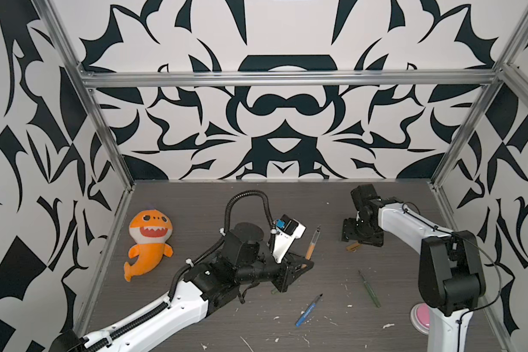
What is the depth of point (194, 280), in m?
0.56
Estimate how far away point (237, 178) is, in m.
1.29
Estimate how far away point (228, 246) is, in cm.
57.9
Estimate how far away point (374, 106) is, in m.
1.07
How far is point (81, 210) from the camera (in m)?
0.99
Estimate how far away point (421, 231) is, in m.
0.62
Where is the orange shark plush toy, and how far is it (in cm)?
(150, 230), 98.8 cm
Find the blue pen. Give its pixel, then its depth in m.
(308, 310), 0.911 m
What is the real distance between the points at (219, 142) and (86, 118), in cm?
42.4
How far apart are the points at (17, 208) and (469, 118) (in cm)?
130.3
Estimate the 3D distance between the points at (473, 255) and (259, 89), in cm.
75.4
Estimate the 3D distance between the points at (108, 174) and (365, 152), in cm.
93.5
